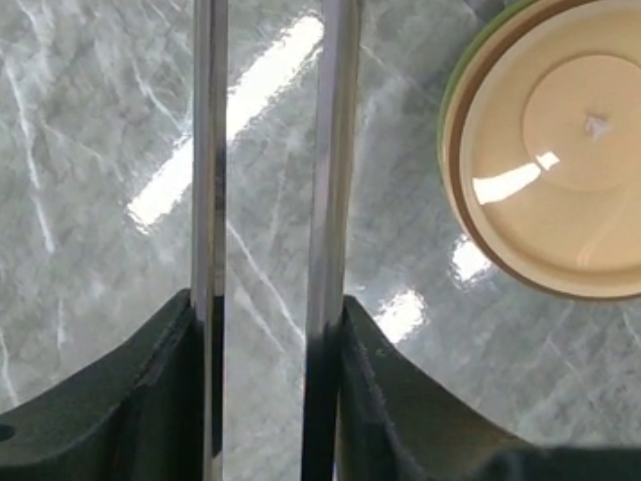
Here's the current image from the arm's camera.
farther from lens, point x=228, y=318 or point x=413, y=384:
Point x=228, y=318.
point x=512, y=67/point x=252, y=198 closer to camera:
Point x=512, y=67.
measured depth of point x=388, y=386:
94 mm.
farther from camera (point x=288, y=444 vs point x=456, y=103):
Point x=288, y=444.
